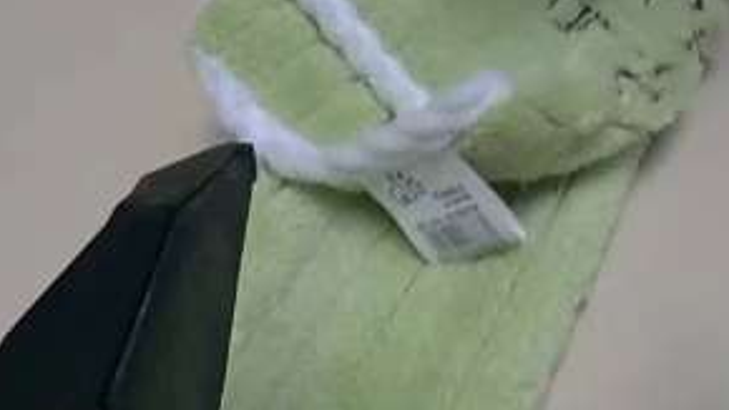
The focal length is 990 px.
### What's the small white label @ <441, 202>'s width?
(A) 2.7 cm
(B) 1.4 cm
A

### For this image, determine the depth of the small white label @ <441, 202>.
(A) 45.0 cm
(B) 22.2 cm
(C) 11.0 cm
B

